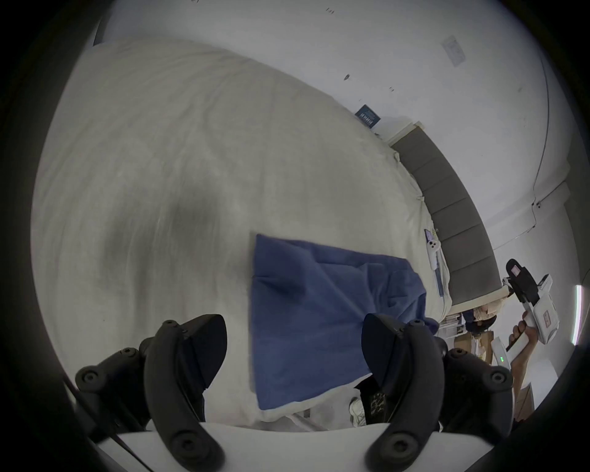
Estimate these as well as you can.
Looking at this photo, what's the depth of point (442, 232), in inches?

roughly 27.0 in

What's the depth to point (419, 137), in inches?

roughly 33.8 in

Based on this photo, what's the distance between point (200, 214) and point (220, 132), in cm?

roughly 14.7 cm

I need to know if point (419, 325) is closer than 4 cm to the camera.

no

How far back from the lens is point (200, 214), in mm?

roughly 164 mm

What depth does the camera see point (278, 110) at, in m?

roughly 0.345 m

